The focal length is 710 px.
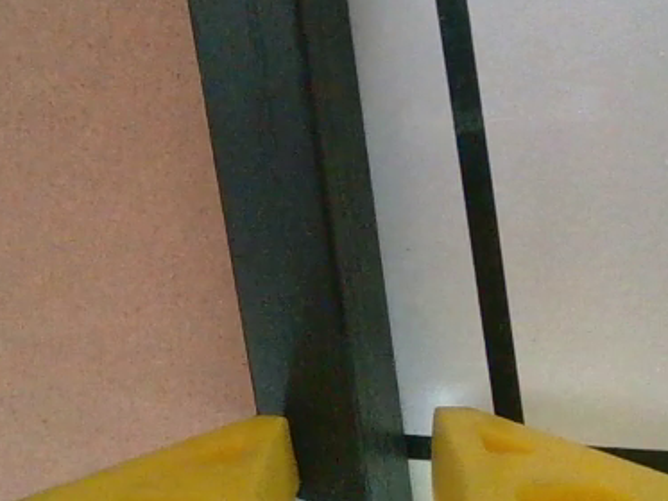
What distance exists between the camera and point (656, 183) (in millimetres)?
82

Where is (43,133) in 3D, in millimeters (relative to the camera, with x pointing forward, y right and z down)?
(117, -49, -20)

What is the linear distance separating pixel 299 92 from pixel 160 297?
5.5 centimetres

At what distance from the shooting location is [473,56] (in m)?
0.086

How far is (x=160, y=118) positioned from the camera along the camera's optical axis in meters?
0.107

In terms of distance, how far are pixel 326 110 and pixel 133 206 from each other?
0.049 meters

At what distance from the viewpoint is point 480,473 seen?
73 millimetres

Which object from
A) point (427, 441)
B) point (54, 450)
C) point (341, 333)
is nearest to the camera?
point (341, 333)

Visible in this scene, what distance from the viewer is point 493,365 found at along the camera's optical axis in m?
0.097

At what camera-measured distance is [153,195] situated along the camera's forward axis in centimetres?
11.2

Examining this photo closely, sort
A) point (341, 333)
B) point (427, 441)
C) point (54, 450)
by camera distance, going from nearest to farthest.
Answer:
point (341, 333) < point (427, 441) < point (54, 450)

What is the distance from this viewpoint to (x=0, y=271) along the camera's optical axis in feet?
0.429

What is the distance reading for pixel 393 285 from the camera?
9.9cm

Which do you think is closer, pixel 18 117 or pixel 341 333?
pixel 341 333

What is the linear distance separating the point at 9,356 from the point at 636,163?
11.5 centimetres

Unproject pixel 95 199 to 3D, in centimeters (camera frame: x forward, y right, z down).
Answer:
(11.7, -3.9, -0.8)

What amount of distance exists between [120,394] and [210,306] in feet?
0.091

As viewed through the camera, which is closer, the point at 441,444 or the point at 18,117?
the point at 441,444

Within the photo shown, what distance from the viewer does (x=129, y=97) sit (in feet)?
0.354

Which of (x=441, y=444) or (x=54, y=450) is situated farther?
(x=54, y=450)

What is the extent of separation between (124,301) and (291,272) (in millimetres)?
50

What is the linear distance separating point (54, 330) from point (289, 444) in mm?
59

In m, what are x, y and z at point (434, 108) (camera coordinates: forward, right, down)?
(0.090, 0.013, -0.018)
